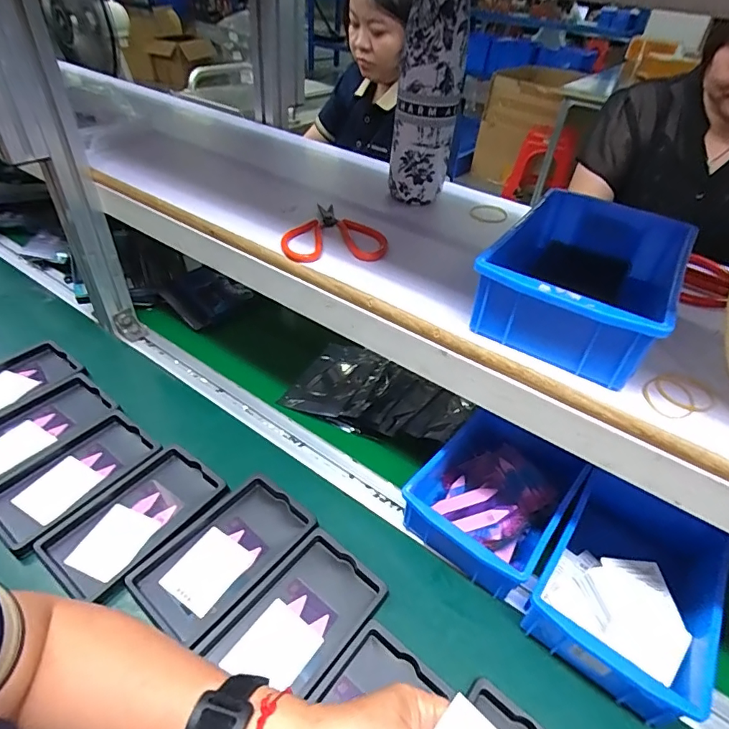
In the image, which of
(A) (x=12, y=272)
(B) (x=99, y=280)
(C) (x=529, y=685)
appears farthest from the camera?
(A) (x=12, y=272)

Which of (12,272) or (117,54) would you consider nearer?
(12,272)

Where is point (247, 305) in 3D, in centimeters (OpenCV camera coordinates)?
(-18.1, -9.2, 72.8)

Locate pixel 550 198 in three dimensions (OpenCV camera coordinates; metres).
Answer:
(0.177, -0.157, 0.445)

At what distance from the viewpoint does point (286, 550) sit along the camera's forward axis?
452 millimetres

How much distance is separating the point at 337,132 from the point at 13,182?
691mm

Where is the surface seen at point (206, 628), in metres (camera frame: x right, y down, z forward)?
(-0.135, 0.226, 0.402)

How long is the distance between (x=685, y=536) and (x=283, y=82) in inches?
31.60

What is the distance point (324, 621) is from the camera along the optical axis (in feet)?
1.370

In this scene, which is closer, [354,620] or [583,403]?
[583,403]

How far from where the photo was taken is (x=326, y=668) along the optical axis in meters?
0.387

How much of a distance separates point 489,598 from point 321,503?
195 millimetres

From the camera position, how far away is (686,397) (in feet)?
1.093

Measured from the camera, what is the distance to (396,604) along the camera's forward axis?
0.438 metres

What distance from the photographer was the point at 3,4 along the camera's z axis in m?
0.472

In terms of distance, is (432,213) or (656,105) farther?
(656,105)

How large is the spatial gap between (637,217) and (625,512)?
293mm

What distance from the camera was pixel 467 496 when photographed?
50.4 centimetres

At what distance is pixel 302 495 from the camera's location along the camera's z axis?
1.733 feet

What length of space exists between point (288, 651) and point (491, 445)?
1.008 feet

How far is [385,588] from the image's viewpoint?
43.3 centimetres

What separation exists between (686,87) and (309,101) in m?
0.840

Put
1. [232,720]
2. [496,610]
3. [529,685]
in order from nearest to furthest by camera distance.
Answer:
1. [232,720]
2. [529,685]
3. [496,610]
